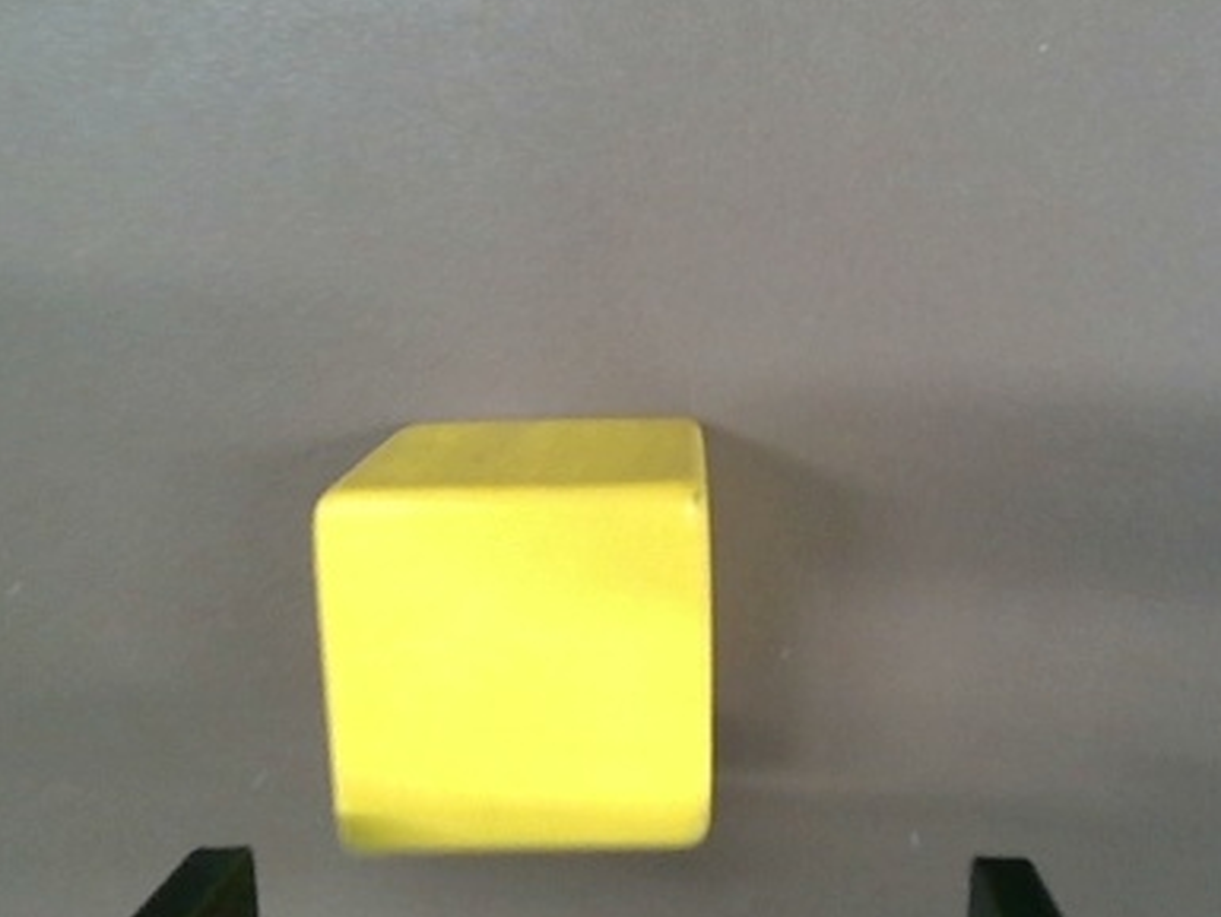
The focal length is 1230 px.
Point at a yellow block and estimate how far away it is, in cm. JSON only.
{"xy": [512, 566], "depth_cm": 15.6}
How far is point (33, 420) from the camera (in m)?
0.202
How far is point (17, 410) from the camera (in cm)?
20.2
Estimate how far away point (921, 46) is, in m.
0.187
